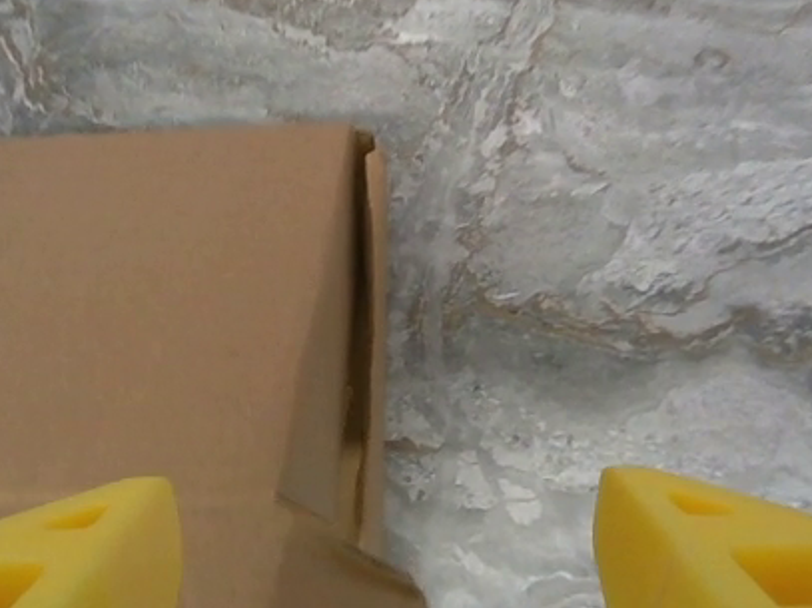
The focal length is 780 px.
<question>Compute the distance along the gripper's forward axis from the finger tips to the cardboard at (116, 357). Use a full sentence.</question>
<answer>Looking down the gripper's axis, the fingertips are behind the cardboard at (116, 357) by 10.7 cm.</answer>
